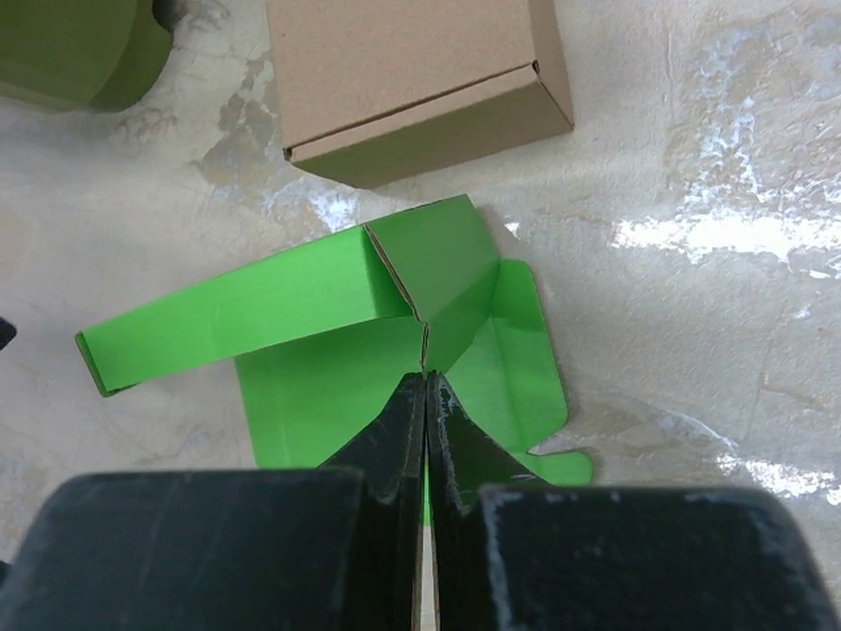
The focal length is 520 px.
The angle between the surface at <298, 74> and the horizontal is 0°.
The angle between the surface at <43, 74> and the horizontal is 87°.
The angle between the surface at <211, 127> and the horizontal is 0°.
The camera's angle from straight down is 27°.
